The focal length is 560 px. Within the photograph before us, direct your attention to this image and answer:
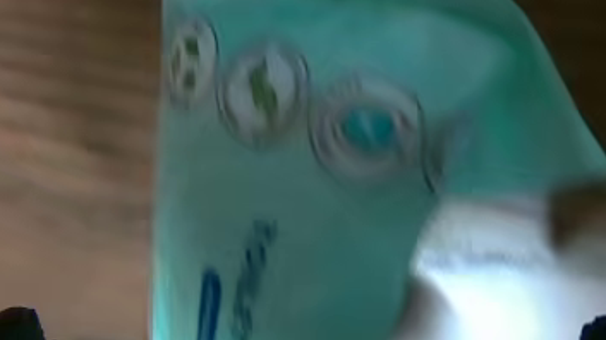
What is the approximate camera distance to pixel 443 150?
0.220 ft

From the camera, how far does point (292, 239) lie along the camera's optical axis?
0.074 meters

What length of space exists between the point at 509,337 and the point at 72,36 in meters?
0.114

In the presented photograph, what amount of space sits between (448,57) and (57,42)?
0.089 metres

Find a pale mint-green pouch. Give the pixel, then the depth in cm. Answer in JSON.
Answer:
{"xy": [308, 179], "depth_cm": 7.2}

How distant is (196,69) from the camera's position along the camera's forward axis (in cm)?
8.1

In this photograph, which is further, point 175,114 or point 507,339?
point 507,339

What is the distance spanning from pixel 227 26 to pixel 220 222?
28 mm

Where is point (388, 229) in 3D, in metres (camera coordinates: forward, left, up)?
(0.071, -0.011, -0.007)

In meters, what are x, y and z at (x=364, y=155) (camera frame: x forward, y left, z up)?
(0.069, -0.008, 0.002)

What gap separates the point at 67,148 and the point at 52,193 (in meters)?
0.013

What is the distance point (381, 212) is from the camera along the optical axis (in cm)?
7.0

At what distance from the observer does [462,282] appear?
11.9 centimetres

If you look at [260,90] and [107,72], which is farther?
[107,72]

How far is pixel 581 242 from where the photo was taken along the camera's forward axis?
111mm

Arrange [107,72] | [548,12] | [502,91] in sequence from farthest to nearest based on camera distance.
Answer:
[107,72]
[548,12]
[502,91]

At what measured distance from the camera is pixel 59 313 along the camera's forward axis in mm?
148

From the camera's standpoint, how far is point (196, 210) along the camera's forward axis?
0.082 metres
